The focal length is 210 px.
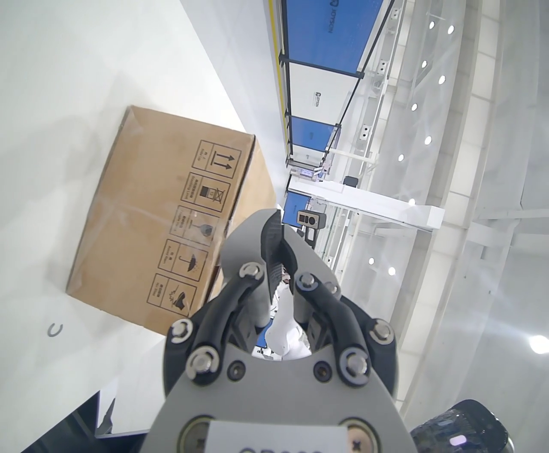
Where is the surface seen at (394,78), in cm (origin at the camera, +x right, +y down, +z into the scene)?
(329.9, -426.5, 565.8)

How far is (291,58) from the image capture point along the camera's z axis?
265.3 centimetres

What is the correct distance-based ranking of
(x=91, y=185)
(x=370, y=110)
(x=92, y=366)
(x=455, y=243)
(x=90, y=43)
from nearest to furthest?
1. (x=90, y=43)
2. (x=91, y=185)
3. (x=92, y=366)
4. (x=455, y=243)
5. (x=370, y=110)

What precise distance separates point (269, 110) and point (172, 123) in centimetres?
325.8

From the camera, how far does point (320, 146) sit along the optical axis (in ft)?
16.530

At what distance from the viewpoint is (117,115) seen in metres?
0.227

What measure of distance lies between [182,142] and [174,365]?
25.1cm

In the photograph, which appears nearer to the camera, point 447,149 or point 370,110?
point 447,149

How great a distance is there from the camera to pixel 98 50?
0.183 m

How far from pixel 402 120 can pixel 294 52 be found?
4817 millimetres

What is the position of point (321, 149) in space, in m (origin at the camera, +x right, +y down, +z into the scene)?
(1.040, -1.887, 5.065)

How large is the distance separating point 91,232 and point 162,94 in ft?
0.681

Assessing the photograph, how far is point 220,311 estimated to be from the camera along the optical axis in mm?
74

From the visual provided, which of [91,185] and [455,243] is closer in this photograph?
[91,185]

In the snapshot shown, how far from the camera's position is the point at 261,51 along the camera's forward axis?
2.110 metres

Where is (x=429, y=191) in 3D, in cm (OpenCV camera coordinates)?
(382.4, -87.2, 513.7)

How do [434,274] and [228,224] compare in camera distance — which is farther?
[434,274]

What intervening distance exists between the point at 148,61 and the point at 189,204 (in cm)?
19.0

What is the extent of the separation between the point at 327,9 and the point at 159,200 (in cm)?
271.9

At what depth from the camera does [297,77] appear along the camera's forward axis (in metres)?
2.965

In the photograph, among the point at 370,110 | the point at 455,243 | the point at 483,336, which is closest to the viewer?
the point at 483,336

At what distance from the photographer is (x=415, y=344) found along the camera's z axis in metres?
4.847

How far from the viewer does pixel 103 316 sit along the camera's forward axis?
0.937 feet
